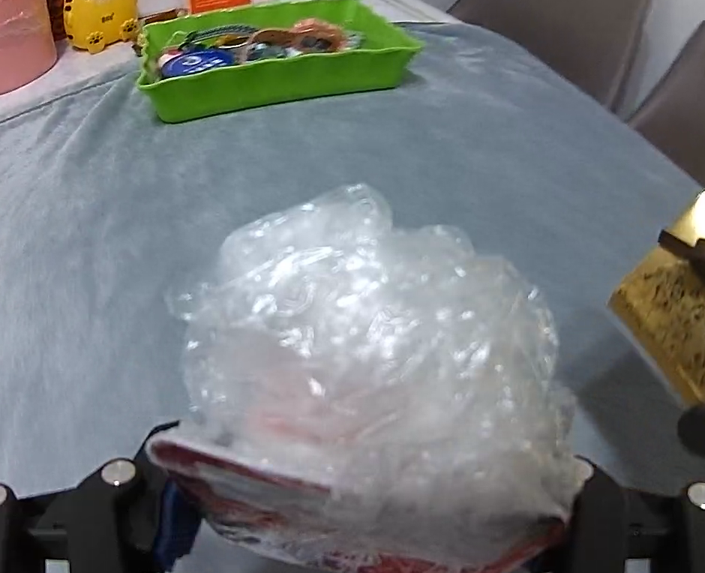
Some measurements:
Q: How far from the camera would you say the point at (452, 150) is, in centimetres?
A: 33.9 cm, roughly.
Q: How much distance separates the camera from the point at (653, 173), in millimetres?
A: Roughly 348 mm.
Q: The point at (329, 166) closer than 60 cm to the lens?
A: Yes.
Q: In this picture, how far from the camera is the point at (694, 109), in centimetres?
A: It's about 59.2 cm away.
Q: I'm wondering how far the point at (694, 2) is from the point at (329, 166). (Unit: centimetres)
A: It's about 88.6 cm.
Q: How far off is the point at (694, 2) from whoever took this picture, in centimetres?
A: Approximately 59.1 cm.
